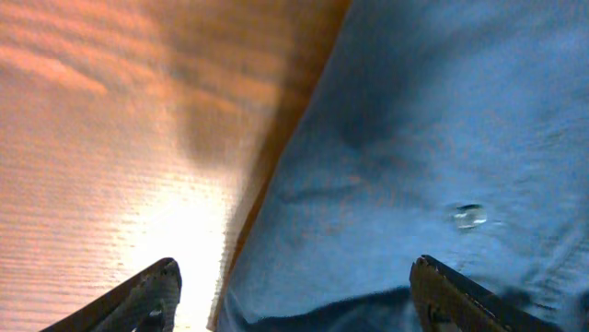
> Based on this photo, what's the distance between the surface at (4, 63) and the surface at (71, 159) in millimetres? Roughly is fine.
55 mm
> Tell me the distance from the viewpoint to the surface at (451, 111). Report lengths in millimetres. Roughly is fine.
201 mm
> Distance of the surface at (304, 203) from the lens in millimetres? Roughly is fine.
190 mm
